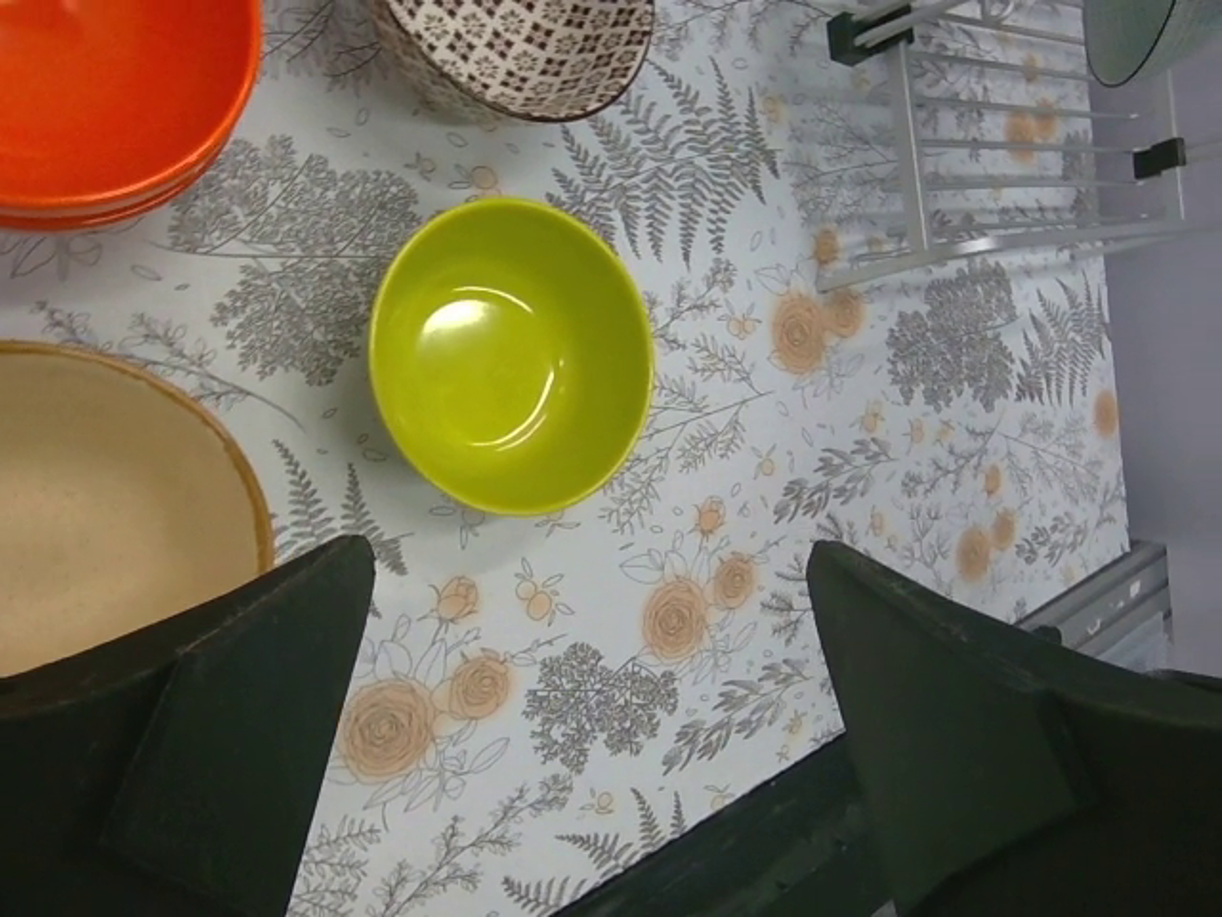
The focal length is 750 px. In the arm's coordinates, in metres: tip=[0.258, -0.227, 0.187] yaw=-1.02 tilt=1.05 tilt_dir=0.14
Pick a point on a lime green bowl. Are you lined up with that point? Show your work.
Lime green bowl: pixel (510, 342)
Where the gripper would land if it went straight down: (347, 527)
Offset right in the image ~ 0.061 m
Offset up in the image ~ 0.076 m
Image right, in the arm's axes = (cos(yaw), sin(yaw)) = (cos(-1.02), sin(-1.02)) = (0.523, -0.852)
Image up, in the arm's axes = (-sin(yaw), cos(yaw)) = (0.852, 0.523)
Move = offset right * image right + offset up * image up = 0.061 * (0.523, -0.852) + 0.076 * (0.852, 0.523) = (0.097, -0.012) m
New position = tip + move = (0.258, -0.227) + (0.097, -0.012) = (0.355, -0.239) m
Length of the move = sqrt(0.097**2 + (-0.012)**2) = 0.098 m
Lined up (within 0.02 m)? 0.098 >= 0.02, so no
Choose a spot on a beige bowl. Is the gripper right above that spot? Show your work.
Beige bowl: pixel (134, 511)
Where the gripper would land if it went straight down: (347, 527)
Offset right in the image ~ -0.071 m
Offset up in the image ~ 0.007 m
Image right, in the arm's axes = (cos(yaw), sin(yaw)) = (cos(-1.02), sin(-1.02)) = (0.523, -0.852)
Image up, in the arm's axes = (-sin(yaw), cos(yaw)) = (0.852, 0.523)
Move = offset right * image right + offset up * image up = -0.071 * (0.523, -0.852) + 0.007 * (0.852, 0.523) = (-0.031, 0.064) m
New position = tip + move = (0.258, -0.227) + (-0.031, 0.064) = (0.227, -0.163) m
Length of the move = sqrt((-0.031)**2 + 0.064**2) = 0.071 m
Lined up (within 0.02 m)? 0.071 >= 0.02, so no
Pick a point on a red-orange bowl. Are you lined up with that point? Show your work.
Red-orange bowl: pixel (121, 90)
Where the gripper would land if it went straight down: (347, 527)
Offset right in the image ~ -0.080 m
Offset up in the image ~ 0.121 m
Image right, in the arm's axes = (cos(yaw), sin(yaw)) = (cos(-1.02), sin(-1.02)) = (0.523, -0.852)
Image up, in the arm's axes = (-sin(yaw), cos(yaw)) = (0.852, 0.523)
Move = offset right * image right + offset up * image up = -0.080 * (0.523, -0.852) + 0.121 * (0.852, 0.523) = (0.061, 0.131) m
New position = tip + move = (0.258, -0.227) + (0.061, 0.131) = (0.319, -0.096) m
Length of the move = sqrt(0.061**2 + 0.131**2) = 0.145 m
Lined up (within 0.02 m)? 0.145 >= 0.02, so no
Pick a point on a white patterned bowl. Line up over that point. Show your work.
White patterned bowl: pixel (482, 58)
Where the gripper would land if it went straight down: (347, 527)
Offset right in the image ~ 0.043 m
Offset up in the image ~ 0.189 m
Image right, in the arm's axes = (cos(yaw), sin(yaw)) = (cos(-1.02), sin(-1.02)) = (0.523, -0.852)
Image up, in the arm's axes = (-sin(yaw), cos(yaw)) = (0.852, 0.523)
Move = offset right * image right + offset up * image up = 0.043 * (0.523, -0.852) + 0.189 * (0.852, 0.523) = (0.184, 0.062) m
New position = tip + move = (0.258, -0.227) + (0.184, 0.062) = (0.442, -0.165) m
Length of the move = sqrt(0.184**2 + 0.062**2) = 0.194 m
Lined up before moving (within 0.02 m)? 0.194 >= 0.02, so no
